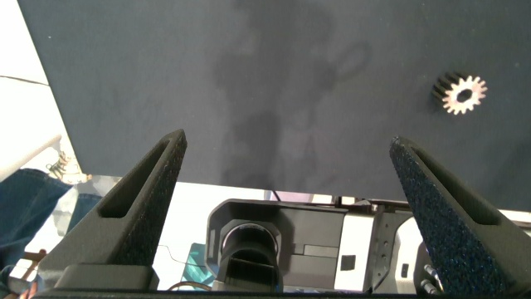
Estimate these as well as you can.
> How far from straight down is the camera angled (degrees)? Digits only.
32
